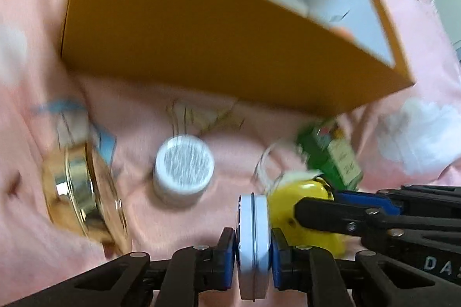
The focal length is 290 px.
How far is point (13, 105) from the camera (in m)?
0.118
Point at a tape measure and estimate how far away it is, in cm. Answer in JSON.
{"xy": [293, 206], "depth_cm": 17.5}
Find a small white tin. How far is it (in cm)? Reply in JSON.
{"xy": [253, 237], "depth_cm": 12.9}
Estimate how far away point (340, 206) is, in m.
0.152
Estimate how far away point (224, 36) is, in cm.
16.7
